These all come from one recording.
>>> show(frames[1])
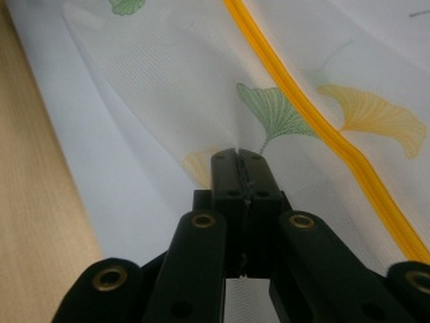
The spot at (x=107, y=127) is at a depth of 16.9 cm.
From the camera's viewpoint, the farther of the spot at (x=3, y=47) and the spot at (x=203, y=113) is the spot at (x=3, y=47).
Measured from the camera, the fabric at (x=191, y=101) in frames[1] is 16.4 cm away.
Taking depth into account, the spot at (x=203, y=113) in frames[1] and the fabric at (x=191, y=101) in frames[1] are 1.1 cm apart.
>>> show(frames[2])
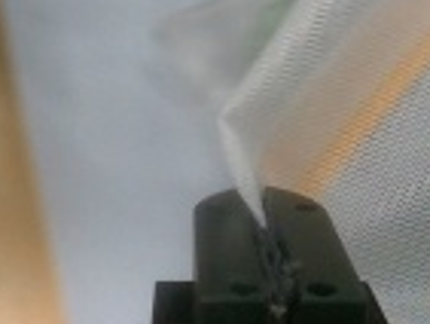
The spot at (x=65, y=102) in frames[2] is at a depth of 27.0 cm.
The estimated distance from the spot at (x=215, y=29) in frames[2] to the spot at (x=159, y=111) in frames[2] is 4.7 cm.
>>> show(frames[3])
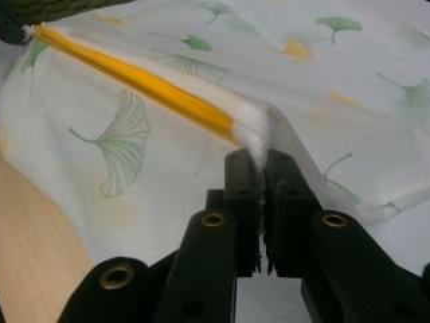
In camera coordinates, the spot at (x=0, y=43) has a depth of 38.8 cm.
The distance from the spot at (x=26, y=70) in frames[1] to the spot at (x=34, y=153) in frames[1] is 6.9 cm.
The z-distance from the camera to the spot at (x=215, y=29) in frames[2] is 29.0 cm.
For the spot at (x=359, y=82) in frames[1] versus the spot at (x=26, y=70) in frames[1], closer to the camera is the spot at (x=359, y=82) in frames[1].
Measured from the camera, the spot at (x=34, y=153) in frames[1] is 17.5 cm away.
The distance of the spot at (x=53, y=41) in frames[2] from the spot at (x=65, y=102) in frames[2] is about 3.3 cm.
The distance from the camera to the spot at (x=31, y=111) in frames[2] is 26.7 cm.
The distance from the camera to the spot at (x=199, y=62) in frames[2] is 28.1 cm.
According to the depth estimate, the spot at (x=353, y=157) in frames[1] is 14.5 cm from the camera.
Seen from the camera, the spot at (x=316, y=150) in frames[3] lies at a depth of 25.2 cm.
